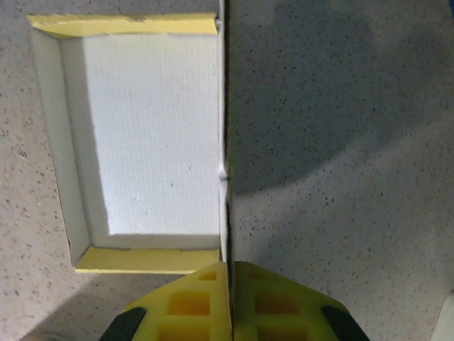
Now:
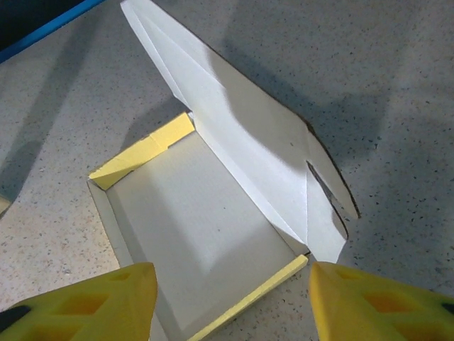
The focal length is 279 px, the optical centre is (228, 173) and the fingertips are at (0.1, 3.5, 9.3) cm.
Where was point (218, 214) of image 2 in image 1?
[179, 170]
